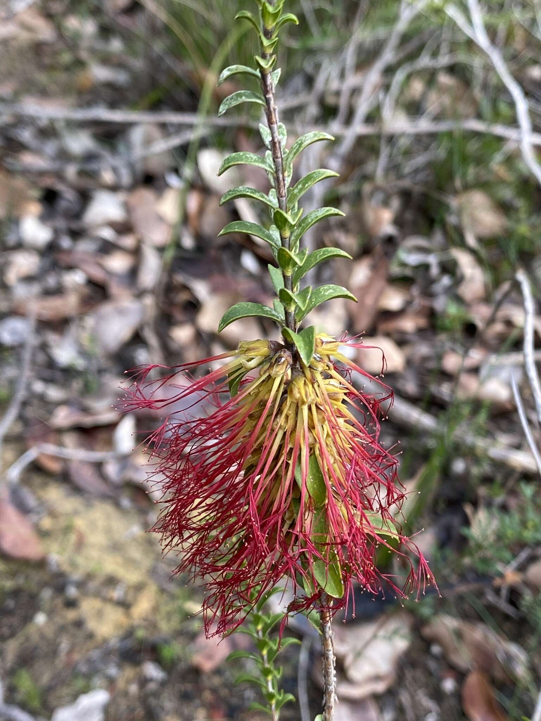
Q1. Which has more distance from the camera: the red bottlebrush flower or the woody stem at 277,171? Return JSON.
A1. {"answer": "red bottlebrush flower"}

Q2. The dead branch at 57,453 further away than the green leaf at 328,559? Return JSON.
A2. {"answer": true}

Q3. Quick one: depth of the dry brown leaf at 477,647? Measure in cm. Round it. Return JSON.
A3. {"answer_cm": 32}

